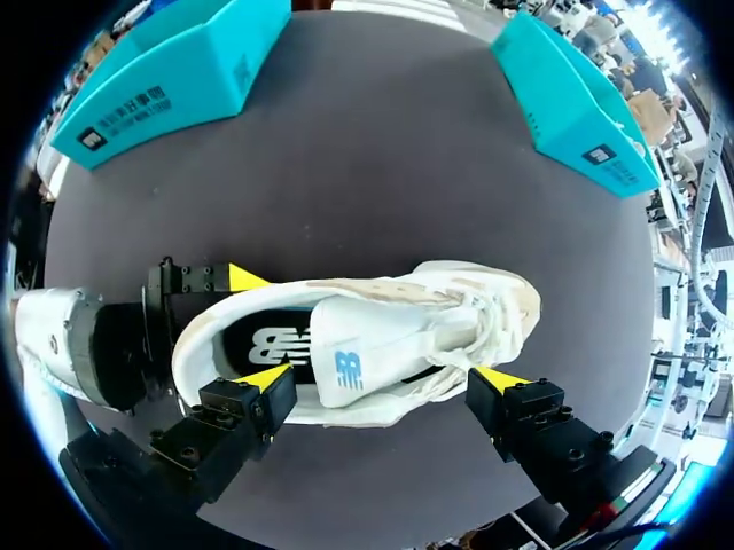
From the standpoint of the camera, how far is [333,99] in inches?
8.63

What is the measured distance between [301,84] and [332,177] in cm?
15.3

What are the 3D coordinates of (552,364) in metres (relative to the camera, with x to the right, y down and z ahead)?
(0.236, 0.116, 0.262)

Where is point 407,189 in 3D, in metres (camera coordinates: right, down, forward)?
(0.025, -0.093, 0.230)

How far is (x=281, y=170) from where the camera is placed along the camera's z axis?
20.6 cm

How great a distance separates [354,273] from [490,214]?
16.5 cm

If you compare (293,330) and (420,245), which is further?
(420,245)

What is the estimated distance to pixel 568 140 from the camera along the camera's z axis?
0.739 ft

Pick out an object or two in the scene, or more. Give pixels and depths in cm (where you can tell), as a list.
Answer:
- black insole (270, 342): 15.9 cm
- white tongue (367, 350)

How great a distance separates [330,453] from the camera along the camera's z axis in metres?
0.201

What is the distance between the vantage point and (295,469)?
0.630ft

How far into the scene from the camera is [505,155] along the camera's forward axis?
26.0 centimetres

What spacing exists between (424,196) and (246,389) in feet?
0.739

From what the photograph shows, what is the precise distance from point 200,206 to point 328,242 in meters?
0.147

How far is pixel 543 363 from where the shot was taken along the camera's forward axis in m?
0.258

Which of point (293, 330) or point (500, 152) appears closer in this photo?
point (293, 330)

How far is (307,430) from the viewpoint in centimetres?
19.9
